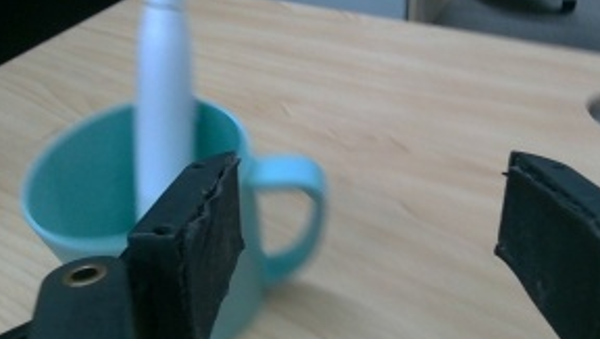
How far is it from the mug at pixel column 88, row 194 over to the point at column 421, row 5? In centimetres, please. About 145.8 cm apart.
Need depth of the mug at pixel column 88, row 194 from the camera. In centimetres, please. It's roughly 21.5 cm from the lens.
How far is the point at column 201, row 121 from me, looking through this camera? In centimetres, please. 21.7 cm.
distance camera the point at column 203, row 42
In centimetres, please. About 46.5 cm from the camera.
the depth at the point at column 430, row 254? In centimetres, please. Its depth is about 25.3 cm.
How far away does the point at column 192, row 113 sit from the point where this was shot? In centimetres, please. Looks like 19.7 cm.
